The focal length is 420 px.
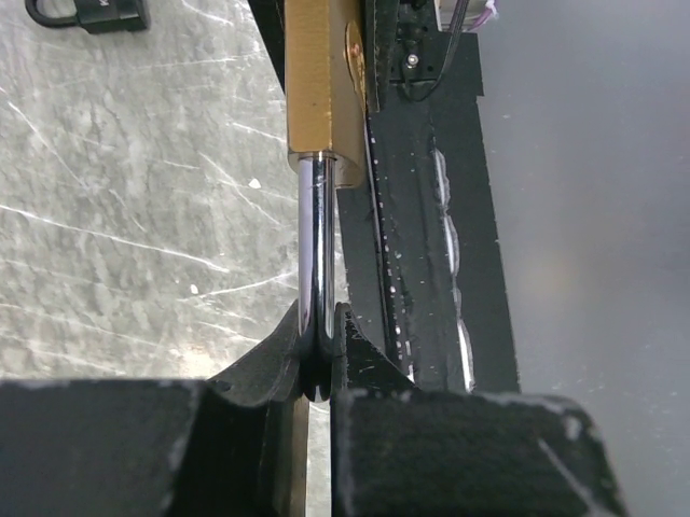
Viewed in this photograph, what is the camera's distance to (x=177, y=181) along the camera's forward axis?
0.365 meters

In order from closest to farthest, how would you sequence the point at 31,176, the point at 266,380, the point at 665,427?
the point at 266,380
the point at 31,176
the point at 665,427

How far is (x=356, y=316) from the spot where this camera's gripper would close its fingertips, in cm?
24.6

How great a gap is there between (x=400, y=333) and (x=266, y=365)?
1.039 ft

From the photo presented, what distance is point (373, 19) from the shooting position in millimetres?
106

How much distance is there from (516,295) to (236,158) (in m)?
0.298

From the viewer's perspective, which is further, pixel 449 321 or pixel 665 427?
pixel 665 427

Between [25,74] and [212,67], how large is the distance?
0.152m

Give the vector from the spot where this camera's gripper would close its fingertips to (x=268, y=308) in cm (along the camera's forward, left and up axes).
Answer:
(22.5, 6.0, -2.4)

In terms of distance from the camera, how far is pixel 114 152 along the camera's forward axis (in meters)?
0.357

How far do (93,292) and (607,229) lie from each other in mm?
499

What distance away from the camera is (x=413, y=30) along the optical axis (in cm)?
40.2

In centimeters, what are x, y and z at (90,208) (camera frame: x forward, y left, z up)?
(35.1, 21.3, 4.4)

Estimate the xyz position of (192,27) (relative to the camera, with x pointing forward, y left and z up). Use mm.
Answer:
(376, 136, 210)

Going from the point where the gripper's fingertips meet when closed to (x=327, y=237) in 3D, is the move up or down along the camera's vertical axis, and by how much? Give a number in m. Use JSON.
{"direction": "up", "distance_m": 0.023}

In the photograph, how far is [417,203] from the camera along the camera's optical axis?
40.4cm

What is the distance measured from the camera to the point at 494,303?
0.410 meters

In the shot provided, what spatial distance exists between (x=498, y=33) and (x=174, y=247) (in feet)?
1.259

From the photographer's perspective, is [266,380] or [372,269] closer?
[266,380]

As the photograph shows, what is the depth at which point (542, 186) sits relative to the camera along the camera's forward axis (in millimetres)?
429

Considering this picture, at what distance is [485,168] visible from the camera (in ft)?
1.370

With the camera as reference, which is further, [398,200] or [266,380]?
[398,200]

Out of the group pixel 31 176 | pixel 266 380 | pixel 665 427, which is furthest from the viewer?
pixel 665 427

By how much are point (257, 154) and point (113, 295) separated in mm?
172

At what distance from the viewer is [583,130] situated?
44.3cm

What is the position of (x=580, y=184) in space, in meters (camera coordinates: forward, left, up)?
(0.439, -0.248, 0.080)

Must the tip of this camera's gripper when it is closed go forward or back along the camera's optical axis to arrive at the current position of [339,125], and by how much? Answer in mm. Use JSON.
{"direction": "back", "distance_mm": 65}
